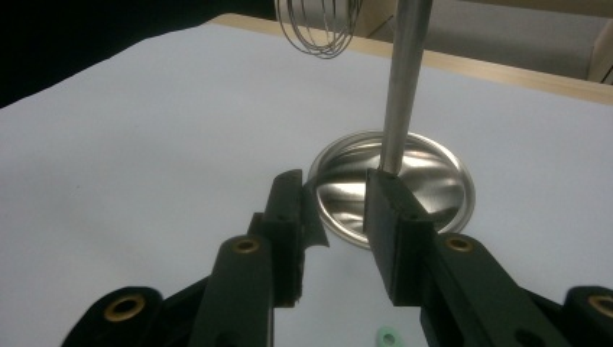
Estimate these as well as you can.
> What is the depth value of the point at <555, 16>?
~72 inches
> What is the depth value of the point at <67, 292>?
~10 inches
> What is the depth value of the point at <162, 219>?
~11 inches
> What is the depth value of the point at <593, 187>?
~10 inches
